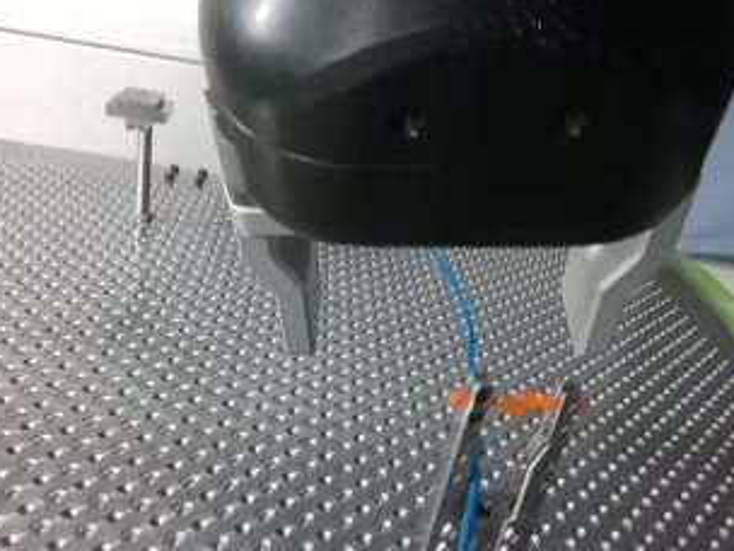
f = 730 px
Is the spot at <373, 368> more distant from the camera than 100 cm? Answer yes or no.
No.
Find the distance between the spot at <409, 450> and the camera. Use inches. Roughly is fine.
The spot at <409, 450> sits about 17 in away.
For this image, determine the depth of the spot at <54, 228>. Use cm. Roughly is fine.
The camera is 62 cm from the spot at <54, 228>.
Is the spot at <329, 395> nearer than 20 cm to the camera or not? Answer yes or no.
No.
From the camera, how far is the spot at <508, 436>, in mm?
466 mm or so.
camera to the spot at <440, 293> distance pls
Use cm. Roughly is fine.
I'd estimate 64 cm.
